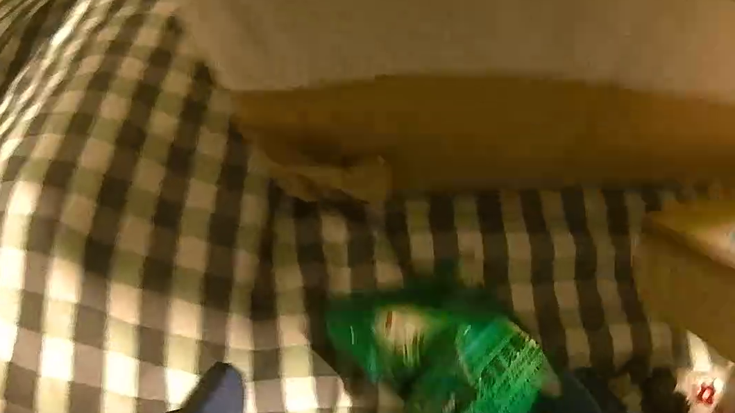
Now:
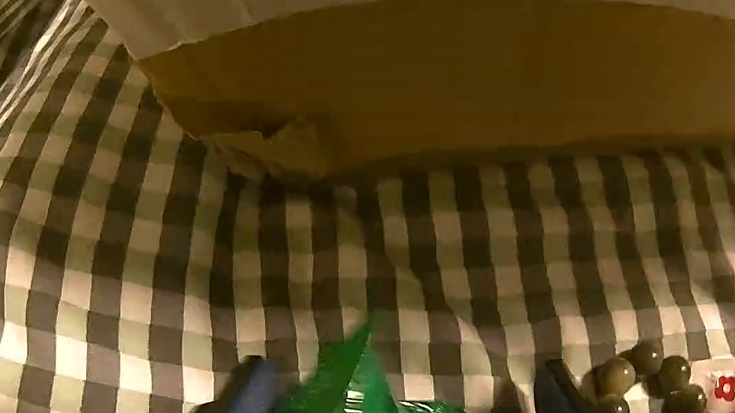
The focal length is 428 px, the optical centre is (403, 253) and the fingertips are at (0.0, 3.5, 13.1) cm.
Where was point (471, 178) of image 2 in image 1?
[492, 203]
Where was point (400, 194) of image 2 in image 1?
[427, 214]
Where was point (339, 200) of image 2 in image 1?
[370, 218]
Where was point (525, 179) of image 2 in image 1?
[539, 206]
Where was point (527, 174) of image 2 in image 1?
[541, 201]
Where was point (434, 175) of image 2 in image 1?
[459, 198]
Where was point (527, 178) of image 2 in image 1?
[541, 205]
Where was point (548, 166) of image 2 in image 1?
[560, 195]
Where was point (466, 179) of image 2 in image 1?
[487, 203]
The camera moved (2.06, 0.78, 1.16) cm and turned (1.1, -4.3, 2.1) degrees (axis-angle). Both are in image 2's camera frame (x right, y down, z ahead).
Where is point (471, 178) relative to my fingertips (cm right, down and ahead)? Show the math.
Same point in image 1: (492, 203)
Lens distortion: small
With the camera's turn undone = (492, 203) rotated by (-1.1, 4.3, -2.1) degrees = (524, 207)
Disparity in x = 524 - 471 = 53 px
Pixels from centre = 524 - 403 = 121 px
Depth = (focal length * move right - pixels from centre * move ahead) / disparity = (428 * 2.06 - 121 * 1.16) / 53 = (881.68 - 140.36) / 53 = 741.32 / 53 = 14.0 cm
Right of the camera = (x - centre x) * depth / focal length = (471 - 403) * 14.0 / 428 = 2.2 cm
Down from the camera = (y - centre y) * depth / focal length = (178 - 253) * 14.0 / 428 = -2.5 cm
From the fingertips = (right, down, depth) - fingertips = (2.2, -2.5, 14.0) - (0.0, 3.5, 13.1) = (2.2, -6.0, 0.9) cm
Between the fingers? no
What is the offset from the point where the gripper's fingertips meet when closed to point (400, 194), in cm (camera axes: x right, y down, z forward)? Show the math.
Same point in image 1: (427, 214)
Lens distortion: small
With the camera's turn undone = (427, 214) rotated by (-1.1, 4.3, -2.1) degrees = (458, 221)
Disparity in x = 458 - 400 = 58 px
Pixels from centre = 458 - 403 = 55 px
Depth = (focal length * move right - pixels from centre * move ahead) / disparity = (428 * 2.06 - 55 * 1.16) / 58 = (881.68 - 63.8) / 58 = 817.88 / 58 = 14.1 cm
Right of the camera = (x - centre x) * depth / focal length = (400 - 403) * 14.1 / 428 = -0.1 cm
Down from the camera = (y - centre y) * depth / focal length = (194 - 253) * 14.1 / 428 = -1.9 cm
From the fingertips = (right, down, depth) - fingertips = (-0.1, -1.9, 14.1) - (0.0, 3.5, 13.1) = (-0.1, -5.4, 1.0) cm
Between the fingers? no
